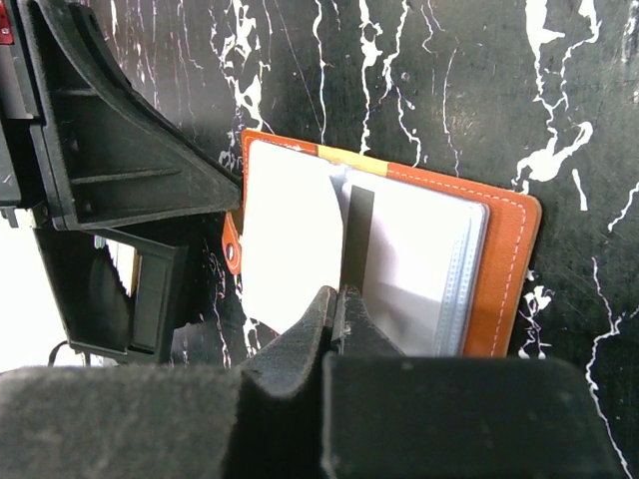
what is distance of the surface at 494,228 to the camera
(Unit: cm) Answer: 12.3 centimeters or so.
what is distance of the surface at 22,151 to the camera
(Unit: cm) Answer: 19.7 centimeters or so.
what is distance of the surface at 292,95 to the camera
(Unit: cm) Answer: 20.5 centimeters or so.
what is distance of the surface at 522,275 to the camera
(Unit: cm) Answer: 12.2 centimeters or so.
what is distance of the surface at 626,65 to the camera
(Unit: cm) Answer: 9.7 centimeters or so.
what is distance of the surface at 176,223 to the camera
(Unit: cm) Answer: 29.2 centimeters or so.
